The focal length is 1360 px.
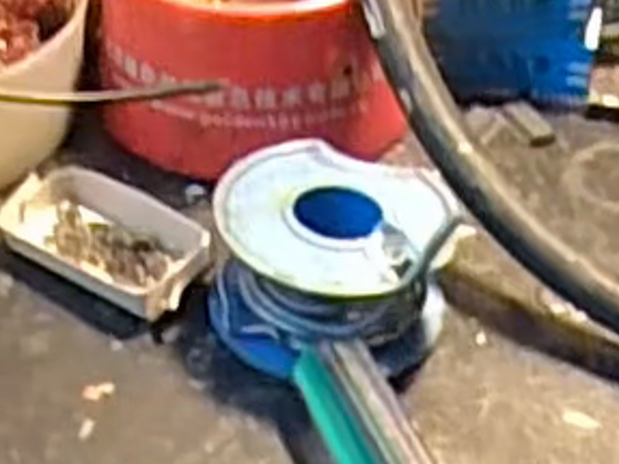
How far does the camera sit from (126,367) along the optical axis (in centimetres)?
29.4

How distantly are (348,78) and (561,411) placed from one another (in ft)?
0.33

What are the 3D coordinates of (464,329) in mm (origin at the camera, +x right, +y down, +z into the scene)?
(35, 22, 309)

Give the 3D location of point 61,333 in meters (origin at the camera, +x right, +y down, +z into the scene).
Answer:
(-0.055, 0.022, 0.301)

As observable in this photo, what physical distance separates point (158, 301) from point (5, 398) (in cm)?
4.0

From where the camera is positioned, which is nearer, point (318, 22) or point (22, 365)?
point (22, 365)

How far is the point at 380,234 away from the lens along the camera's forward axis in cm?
29.3

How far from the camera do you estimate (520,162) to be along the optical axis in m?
0.36

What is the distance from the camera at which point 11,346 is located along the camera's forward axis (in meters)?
0.30

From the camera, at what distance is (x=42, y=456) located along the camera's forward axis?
0.27m

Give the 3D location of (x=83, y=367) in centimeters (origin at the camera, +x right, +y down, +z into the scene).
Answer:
(-4.9, 2.9, 29.4)

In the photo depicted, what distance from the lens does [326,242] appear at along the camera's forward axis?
288 millimetres

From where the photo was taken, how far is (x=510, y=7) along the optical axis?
37.1 cm

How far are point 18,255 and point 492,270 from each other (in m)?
0.11

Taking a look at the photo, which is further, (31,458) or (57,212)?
(57,212)

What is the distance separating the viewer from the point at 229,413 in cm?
28.3

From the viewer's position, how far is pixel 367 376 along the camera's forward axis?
0.878 feet

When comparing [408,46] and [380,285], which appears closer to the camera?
[380,285]

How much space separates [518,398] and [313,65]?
3.84 inches

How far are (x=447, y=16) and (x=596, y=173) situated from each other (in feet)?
0.20

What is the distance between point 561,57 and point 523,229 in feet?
0.31
